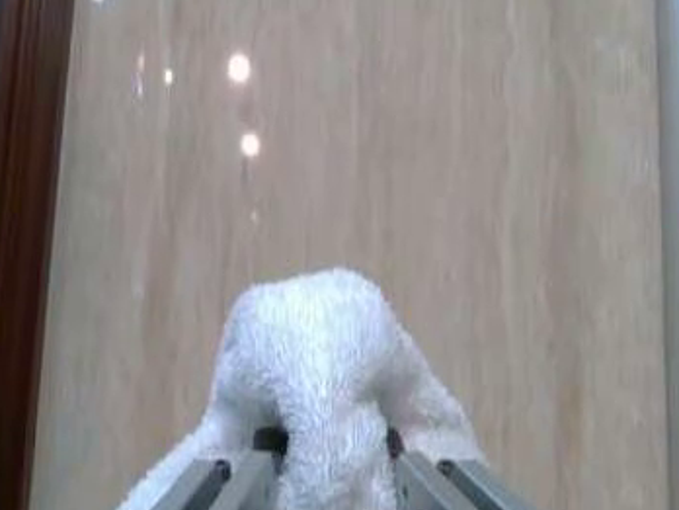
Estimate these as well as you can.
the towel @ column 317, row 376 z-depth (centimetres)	18.3
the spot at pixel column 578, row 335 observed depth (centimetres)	54.0
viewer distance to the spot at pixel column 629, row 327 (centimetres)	54.6
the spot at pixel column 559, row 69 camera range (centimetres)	56.5
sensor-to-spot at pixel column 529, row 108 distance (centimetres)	55.8
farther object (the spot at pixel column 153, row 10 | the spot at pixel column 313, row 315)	spot at pixel column 153, row 10
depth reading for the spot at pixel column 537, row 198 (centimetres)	54.9
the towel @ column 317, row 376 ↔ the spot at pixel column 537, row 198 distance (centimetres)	41.1
